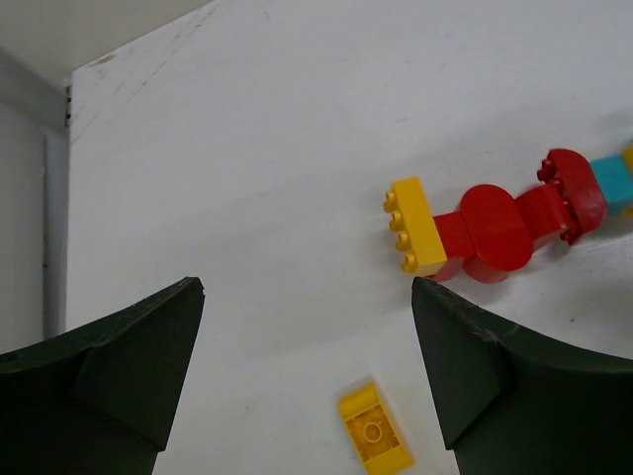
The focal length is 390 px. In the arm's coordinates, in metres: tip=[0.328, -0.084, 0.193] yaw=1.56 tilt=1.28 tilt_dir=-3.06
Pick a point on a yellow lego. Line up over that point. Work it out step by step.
Yellow lego: pixel (370, 425)
Going straight down, the gripper lands at: (379, 341)
Offset right in the picture ≈ -0.007 m
Offset up in the picture ≈ -0.059 m
Picture right, in the arm's axes = (cos(yaw), sin(yaw)) = (cos(1.56), sin(1.56)) = (0.011, 1.000)
Picture up, in the arm's axes = (-sin(yaw), cos(yaw)) = (-1.000, 0.011)
Move = offset right × picture right + offset up × picture up = -0.007 × (0.011, 1.000) + (-0.059) × (-1.000, 0.011) = (0.059, -0.008) m
Target = tip + move = (0.328, -0.084) + (0.059, -0.008) = (0.387, -0.092) m
Distance to move = √(0.059² + (-0.008)²) = 0.060 m
Lined up before moving (within 0.02 m)? 0.060 ≥ 0.02, so no
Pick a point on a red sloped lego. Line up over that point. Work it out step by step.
Red sloped lego: pixel (493, 220)
Going straight down, the gripper lands at: (379, 341)
Offset right in the picture ≈ 0.089 m
Offset up in the picture ≈ 0.068 m
Picture right, in the arm's axes = (cos(yaw), sin(yaw)) = (cos(1.56), sin(1.56)) = (0.011, 1.000)
Picture up, in the arm's axes = (-sin(yaw), cos(yaw)) = (-1.000, 0.011)
Move = offset right × picture right + offset up × picture up = 0.089 × (0.011, 1.000) + 0.068 × (-1.000, 0.011) = (-0.067, 0.090) m
Target = tip + move = (0.328, -0.084) + (-0.067, 0.090) = (0.261, 0.006) m
Distance to move = √((-0.067)² + 0.090²) = 0.112 m
Lined up before moving (within 0.02 m)? 0.112 ≥ 0.02, so no
